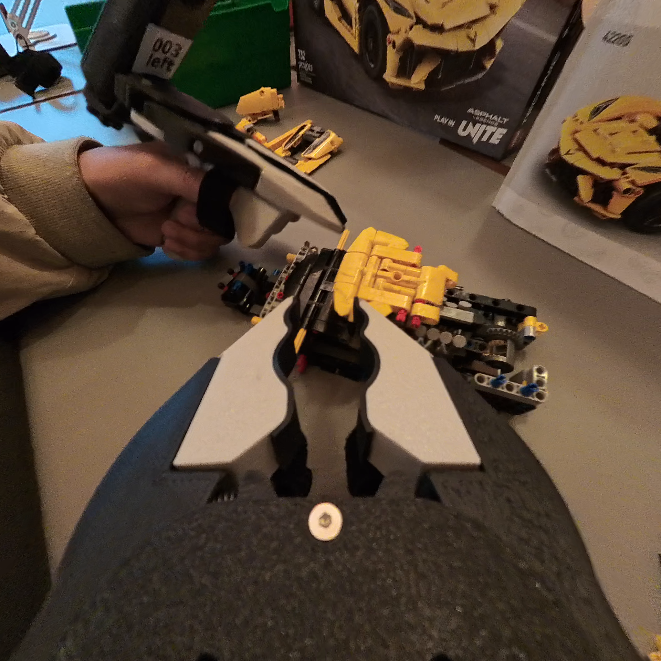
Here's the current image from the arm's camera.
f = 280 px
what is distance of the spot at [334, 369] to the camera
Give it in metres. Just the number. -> 0.199
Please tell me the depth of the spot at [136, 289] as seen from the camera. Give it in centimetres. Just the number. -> 25.4
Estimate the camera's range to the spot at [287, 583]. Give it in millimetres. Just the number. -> 43
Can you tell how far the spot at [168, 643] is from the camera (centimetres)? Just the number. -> 3.8
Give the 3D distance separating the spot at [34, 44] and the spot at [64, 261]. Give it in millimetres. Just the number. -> 893
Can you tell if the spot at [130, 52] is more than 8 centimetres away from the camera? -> Yes
